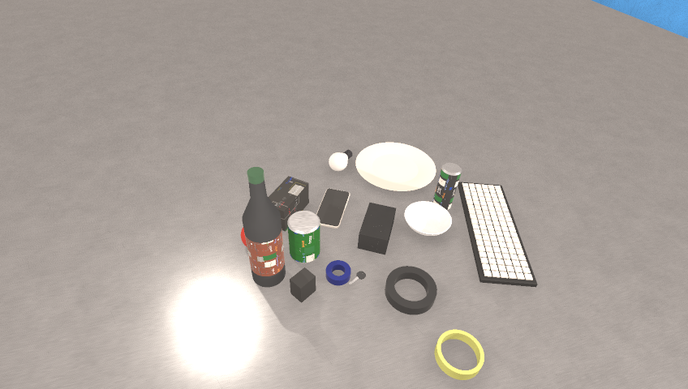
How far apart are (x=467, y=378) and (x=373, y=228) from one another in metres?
0.379

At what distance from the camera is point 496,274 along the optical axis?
3.003 ft

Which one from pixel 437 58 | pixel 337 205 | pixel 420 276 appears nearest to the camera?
pixel 420 276

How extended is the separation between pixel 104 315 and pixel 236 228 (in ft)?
1.107

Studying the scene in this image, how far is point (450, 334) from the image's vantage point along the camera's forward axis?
31.13 inches

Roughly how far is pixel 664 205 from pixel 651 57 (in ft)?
4.363

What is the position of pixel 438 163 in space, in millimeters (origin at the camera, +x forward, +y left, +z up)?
(1262, -305, 101)

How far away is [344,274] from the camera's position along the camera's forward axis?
89.4cm

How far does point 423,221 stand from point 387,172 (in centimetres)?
22.5

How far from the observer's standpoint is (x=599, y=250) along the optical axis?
3.314 ft

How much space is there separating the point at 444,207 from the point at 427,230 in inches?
3.85

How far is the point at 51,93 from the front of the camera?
1488mm

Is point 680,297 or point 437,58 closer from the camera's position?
point 680,297

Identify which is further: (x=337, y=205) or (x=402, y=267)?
(x=337, y=205)

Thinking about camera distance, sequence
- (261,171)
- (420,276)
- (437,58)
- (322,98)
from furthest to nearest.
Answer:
(437,58)
(322,98)
(420,276)
(261,171)

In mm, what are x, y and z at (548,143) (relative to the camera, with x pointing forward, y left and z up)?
(1377, -721, 178)

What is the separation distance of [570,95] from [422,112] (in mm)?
696

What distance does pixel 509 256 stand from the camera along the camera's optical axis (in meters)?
0.958

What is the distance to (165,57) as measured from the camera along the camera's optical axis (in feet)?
5.819

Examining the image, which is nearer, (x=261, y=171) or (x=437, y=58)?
(x=261, y=171)

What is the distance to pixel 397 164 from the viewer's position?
1242mm

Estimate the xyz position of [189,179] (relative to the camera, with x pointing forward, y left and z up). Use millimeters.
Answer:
(1148, 453, 44)

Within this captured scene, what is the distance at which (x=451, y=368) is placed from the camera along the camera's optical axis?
736 millimetres
